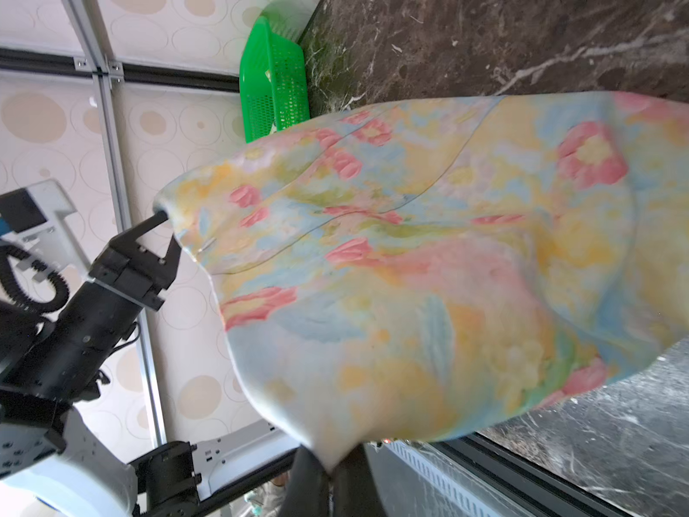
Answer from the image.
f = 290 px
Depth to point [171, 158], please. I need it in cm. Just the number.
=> 72.9
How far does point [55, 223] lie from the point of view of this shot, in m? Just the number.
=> 0.244
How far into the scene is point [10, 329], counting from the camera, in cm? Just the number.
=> 22.2
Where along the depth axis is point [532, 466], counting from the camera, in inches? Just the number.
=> 13.4
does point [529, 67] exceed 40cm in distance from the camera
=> No.
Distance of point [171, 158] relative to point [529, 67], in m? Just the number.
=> 0.771
